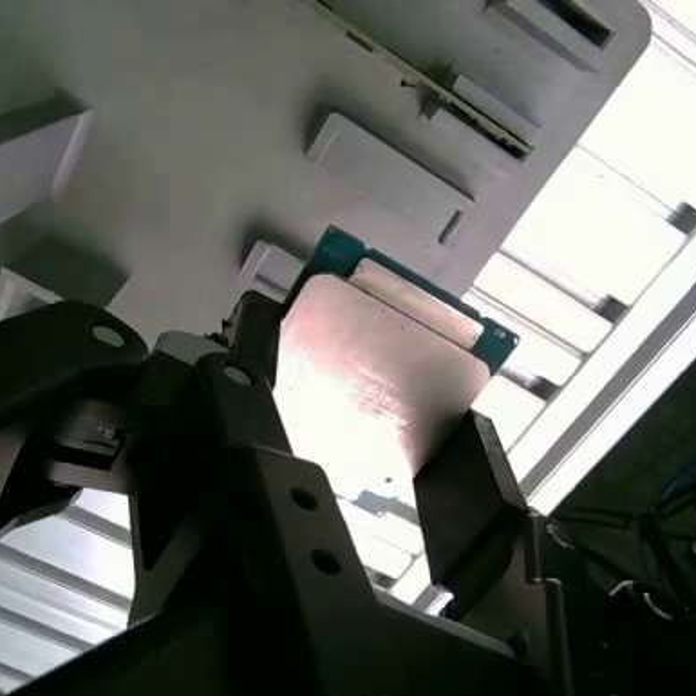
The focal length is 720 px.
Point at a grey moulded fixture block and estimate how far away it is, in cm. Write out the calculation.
Position in the image: (344, 149)
Edges: (320, 132), (460, 225)
Span in the image = √((460 − 320)² + (225 − 132)²) = 168 px
Real span ≈ 5.5 cm
Distance from the camera = focal length × real span ÷ span in the image = 720 × 5.5 ÷ 168 = 23.6 cm
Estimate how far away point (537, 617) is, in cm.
9.8
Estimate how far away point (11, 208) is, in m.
0.211
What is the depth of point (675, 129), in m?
0.238
